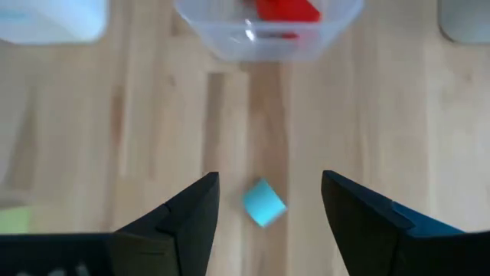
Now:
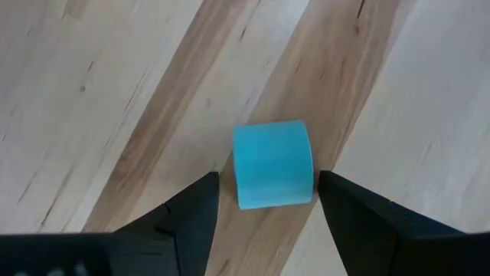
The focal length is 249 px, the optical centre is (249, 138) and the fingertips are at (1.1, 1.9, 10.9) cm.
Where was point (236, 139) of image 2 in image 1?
[246, 198]
